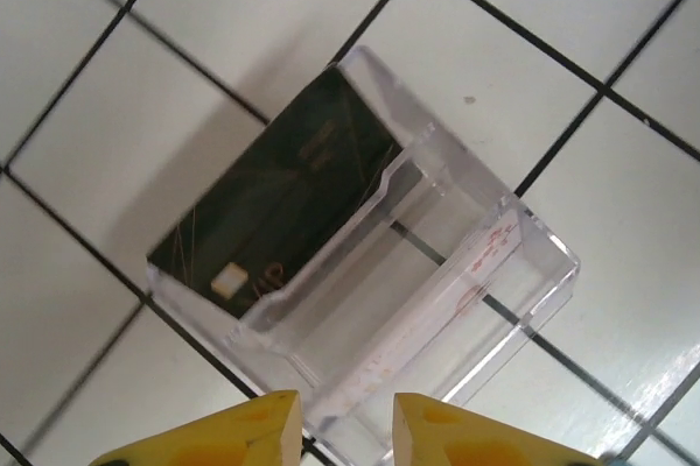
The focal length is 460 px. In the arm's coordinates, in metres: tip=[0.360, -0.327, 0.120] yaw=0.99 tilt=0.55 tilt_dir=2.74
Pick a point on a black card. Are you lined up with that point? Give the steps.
Black card: at (278, 203)
Where the gripper would land: (364, 362)
Gap right in the picture ≈ -0.028 m
Gap up in the picture ≈ 0.053 m
Picture right, in the arm's axes = (cos(yaw), sin(yaw)) = (cos(0.99), sin(0.99)) = (0.549, 0.836)
Picture up, in the arm's axes = (-sin(yaw), cos(yaw)) = (-0.836, 0.549)
Move = gap right × picture right + gap up × picture up = -0.028 × (0.549, 0.836) + 0.053 × (-0.836, 0.549) = (-0.060, 0.006) m
Target = tip + move = (0.360, -0.327) + (-0.060, 0.006) = (0.300, -0.321) m
Distance to move = √((-0.060)² + 0.006²) = 0.060 m
Lined up (within 0.02 m)? 0.060 ≥ 0.02, so no
